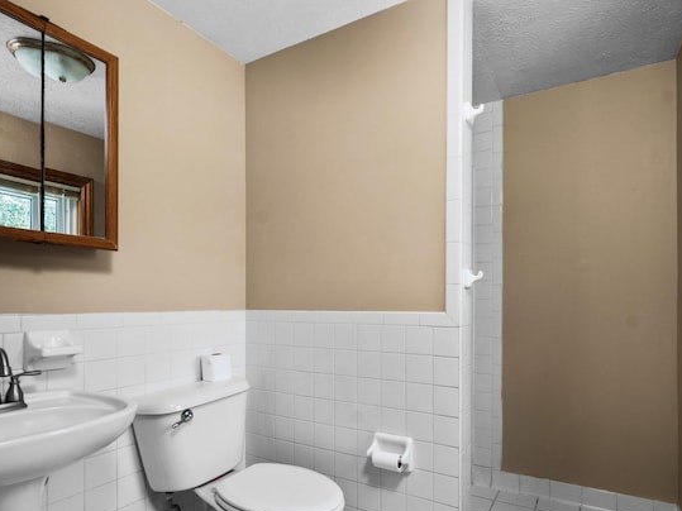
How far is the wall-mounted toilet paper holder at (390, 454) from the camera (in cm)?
166.6
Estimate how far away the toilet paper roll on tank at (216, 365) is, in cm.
186.2
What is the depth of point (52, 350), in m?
1.342
